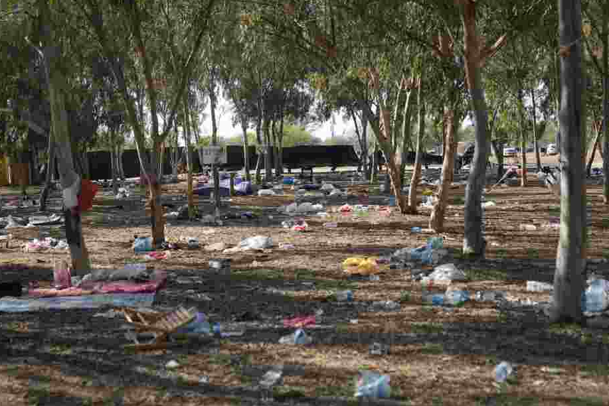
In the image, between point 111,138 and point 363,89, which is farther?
point 111,138

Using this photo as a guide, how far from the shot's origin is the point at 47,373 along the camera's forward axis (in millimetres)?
4813

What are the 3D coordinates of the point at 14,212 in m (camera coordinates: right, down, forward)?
(-7.93, 0.26, 19.28)

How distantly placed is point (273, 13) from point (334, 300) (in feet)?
23.2

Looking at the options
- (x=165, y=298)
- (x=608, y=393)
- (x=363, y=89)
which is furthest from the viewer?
(x=363, y=89)

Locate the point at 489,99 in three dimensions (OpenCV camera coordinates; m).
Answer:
(5.57, -3.10, 20.96)

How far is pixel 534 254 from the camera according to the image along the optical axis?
9.95 m

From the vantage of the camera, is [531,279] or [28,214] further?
[28,214]

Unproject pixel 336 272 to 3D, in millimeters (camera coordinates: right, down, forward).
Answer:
(398, 873, 8743)

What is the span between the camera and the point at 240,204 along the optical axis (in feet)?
66.9

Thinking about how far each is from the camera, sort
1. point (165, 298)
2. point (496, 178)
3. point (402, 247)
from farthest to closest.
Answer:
point (496, 178) → point (402, 247) → point (165, 298)

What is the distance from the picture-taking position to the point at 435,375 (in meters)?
4.58

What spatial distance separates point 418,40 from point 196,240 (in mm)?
5197

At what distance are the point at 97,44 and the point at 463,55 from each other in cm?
841

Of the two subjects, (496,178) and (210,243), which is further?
(496,178)

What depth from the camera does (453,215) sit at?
613 inches

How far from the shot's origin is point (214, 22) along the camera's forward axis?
14891 millimetres

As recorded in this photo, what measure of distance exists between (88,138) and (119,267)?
1679 cm

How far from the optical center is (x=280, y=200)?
2187 centimetres

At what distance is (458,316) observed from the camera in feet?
20.4

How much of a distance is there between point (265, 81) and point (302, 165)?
22.8ft

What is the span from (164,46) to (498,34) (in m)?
8.29

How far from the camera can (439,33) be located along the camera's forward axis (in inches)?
430
